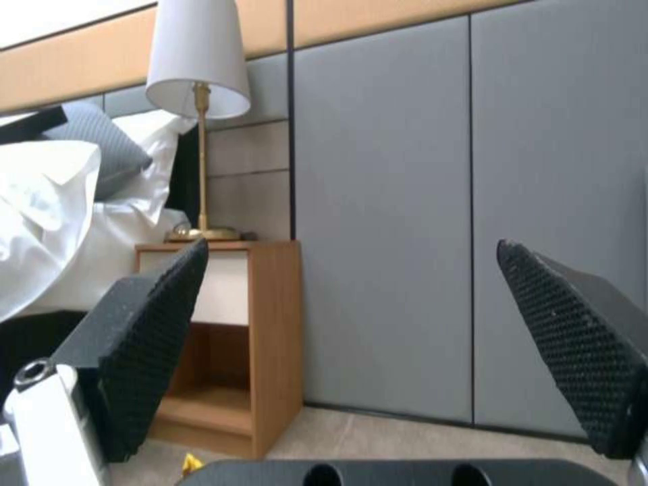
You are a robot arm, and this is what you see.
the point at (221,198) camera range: 119 centimeters.
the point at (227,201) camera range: 118 centimeters.
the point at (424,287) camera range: 94 centimeters.
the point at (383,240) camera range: 97 centimeters.
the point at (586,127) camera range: 77 centimeters.
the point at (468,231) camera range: 88 centimeters.
